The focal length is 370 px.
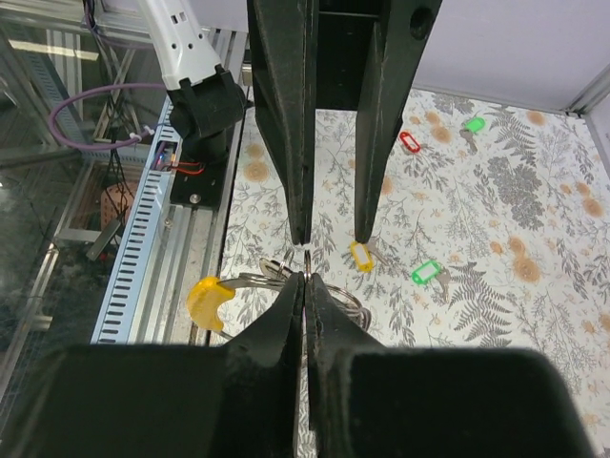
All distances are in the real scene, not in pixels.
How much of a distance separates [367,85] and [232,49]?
63.5 centimetres

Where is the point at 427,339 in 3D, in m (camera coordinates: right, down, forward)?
(0.161, 0.143, 0.503)

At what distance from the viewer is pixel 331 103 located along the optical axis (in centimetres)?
18.5

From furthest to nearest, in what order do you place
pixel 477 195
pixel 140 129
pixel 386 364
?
pixel 477 195 > pixel 140 129 > pixel 386 364

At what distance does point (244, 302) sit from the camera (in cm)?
48.4

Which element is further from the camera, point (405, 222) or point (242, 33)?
point (242, 33)

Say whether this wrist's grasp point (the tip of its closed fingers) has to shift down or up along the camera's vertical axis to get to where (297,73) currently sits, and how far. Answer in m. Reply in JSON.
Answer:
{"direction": "up", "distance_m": 0.074}

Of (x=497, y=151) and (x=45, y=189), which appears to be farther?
(x=497, y=151)

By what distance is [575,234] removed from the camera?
63.4 centimetres

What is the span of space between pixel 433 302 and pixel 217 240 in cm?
31.6

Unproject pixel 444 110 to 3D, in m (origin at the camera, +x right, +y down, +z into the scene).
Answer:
(0.264, -0.239, 0.721)

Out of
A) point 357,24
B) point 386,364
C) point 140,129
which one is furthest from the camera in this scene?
point 140,129

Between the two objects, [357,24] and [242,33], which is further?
[242,33]

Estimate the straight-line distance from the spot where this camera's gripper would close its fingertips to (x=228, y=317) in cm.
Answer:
35.0

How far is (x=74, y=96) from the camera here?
0.57m

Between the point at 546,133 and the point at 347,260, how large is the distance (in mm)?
527

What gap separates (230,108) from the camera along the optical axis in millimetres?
470

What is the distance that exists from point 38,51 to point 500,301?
0.89m

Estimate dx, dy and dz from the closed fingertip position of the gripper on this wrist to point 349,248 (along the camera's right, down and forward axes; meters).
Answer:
(0.060, 0.004, 0.397)

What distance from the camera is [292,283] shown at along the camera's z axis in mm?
127

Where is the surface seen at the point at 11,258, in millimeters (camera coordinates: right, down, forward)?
(-383, 32, 476)

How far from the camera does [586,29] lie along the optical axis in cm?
68.3

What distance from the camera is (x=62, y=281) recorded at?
45.9 cm

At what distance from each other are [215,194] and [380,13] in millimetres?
440

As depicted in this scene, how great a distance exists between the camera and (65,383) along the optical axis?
0.03 m

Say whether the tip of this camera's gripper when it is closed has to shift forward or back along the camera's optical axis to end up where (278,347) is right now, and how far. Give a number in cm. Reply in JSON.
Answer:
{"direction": "back", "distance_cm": 7.3}
